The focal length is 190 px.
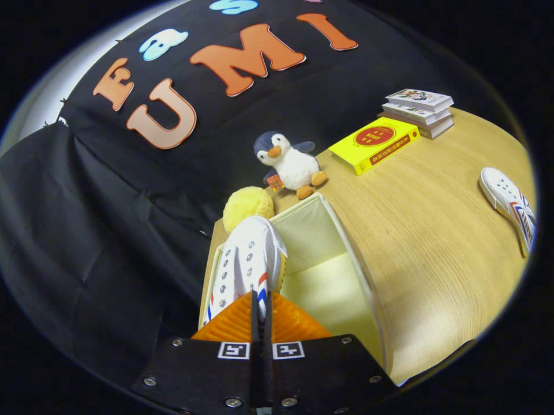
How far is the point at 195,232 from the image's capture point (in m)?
1.018

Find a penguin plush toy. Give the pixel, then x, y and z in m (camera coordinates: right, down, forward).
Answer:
[289, 162], at (0.035, -0.140, 0.496)

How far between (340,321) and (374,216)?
23.4cm

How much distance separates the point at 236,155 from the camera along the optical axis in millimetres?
759

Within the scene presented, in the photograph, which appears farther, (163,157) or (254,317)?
(163,157)

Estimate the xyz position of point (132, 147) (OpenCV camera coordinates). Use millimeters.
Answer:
(-683, -347, 671)

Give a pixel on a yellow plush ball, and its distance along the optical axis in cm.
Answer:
(247, 207), 49.1 cm

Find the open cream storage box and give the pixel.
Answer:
(347, 242)

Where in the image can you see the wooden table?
[433, 230]

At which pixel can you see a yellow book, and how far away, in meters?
(375, 144), 0.457 meters

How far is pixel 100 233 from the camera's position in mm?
564

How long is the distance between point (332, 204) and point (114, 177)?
1.027m

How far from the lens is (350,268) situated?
0.931 feet

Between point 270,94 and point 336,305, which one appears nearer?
point 336,305

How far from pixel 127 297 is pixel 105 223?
1.391ft

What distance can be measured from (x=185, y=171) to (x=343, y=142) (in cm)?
68.2

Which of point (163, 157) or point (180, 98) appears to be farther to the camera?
point (163, 157)

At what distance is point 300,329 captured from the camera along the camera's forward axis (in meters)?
0.085

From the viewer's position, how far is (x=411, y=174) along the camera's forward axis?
1.180ft

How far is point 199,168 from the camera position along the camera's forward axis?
2.585 feet

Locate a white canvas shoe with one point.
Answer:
(246, 262)

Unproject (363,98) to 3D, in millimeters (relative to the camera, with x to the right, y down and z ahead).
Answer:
(371, -520, 598)

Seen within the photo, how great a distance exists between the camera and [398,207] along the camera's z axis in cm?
32.3
